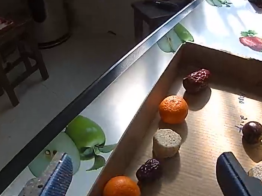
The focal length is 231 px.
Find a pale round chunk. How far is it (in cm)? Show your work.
Location: (167, 142)
Endpoints: (166, 159), (167, 128)
Size in the image = √((167 − 166)² + (159 − 128)²) = 31 px
Real size ≈ 3.1 cm
Depth = focal length × real size / size in the image = 231 × 3.1 / 31 = 23.1 cm
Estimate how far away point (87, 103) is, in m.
0.270
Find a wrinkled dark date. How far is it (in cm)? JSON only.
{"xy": [149, 171], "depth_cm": 21.1}
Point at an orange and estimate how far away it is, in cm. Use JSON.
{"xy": [122, 195], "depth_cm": 17.9}
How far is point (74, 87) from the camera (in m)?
1.458
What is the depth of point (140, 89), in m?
0.299
